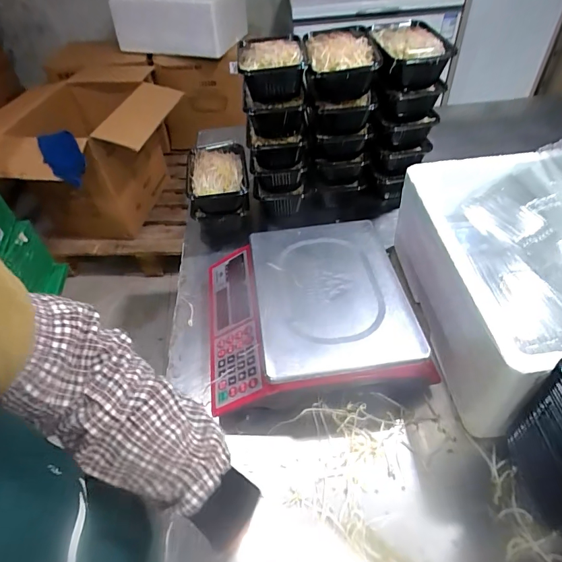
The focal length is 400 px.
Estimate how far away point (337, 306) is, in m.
0.58
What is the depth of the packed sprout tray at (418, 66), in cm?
74.2
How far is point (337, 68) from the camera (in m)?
0.69
